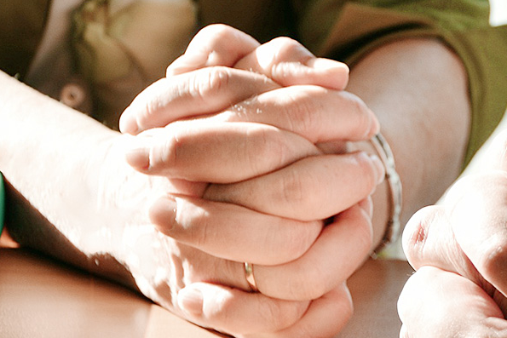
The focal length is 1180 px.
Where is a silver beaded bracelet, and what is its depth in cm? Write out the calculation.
Position in the image: (393, 195)
Opposite edges: (380, 133), (392, 244)
Span in the image = sqrt((392 - 380)^2 + (244 - 133)^2) = 112 px
Actual span: about 4.4 cm
Distance = focal length * actual span / span in the image = 1180 * 4.4 / 112 = 46.4 cm
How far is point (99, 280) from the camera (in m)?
0.426
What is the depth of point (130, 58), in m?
0.543
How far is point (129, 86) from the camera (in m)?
0.553
